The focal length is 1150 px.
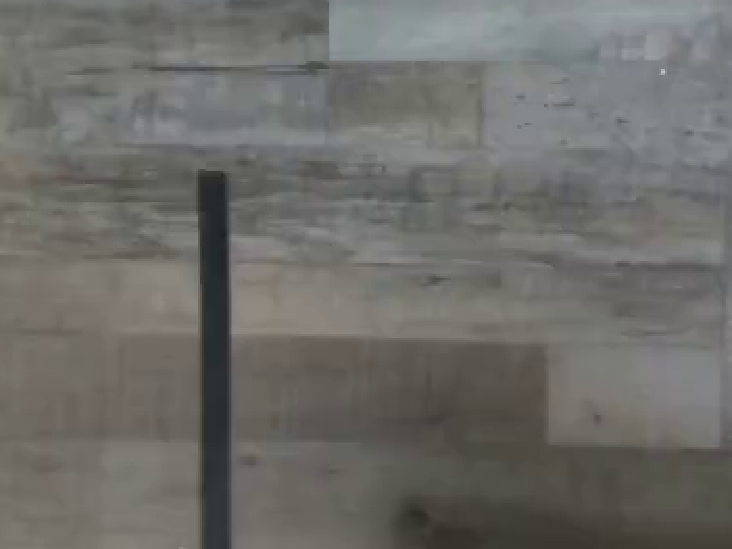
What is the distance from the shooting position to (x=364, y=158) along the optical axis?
720 millimetres

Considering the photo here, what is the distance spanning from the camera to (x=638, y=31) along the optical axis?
2.311 feet

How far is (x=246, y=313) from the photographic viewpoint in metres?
0.730

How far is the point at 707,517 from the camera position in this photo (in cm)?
70.8

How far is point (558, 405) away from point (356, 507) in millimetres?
142

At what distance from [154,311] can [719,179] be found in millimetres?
360

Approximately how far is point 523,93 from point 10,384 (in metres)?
0.371

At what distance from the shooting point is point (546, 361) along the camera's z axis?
0.714 m

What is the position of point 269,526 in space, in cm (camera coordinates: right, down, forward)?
(-6.0, 15.9, 73.3)

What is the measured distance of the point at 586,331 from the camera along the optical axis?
0.711 m

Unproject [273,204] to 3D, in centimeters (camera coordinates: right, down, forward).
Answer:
(-5.8, -4.4, 72.6)

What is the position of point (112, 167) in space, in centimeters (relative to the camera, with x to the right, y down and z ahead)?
(-15.9, -6.7, 73.3)

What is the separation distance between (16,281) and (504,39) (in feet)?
1.120

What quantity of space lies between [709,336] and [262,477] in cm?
29.1

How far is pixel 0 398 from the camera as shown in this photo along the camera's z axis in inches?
29.31

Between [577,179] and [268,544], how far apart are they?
29.9cm

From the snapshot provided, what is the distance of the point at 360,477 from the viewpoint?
2.385 ft

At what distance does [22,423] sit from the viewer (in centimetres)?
74.4
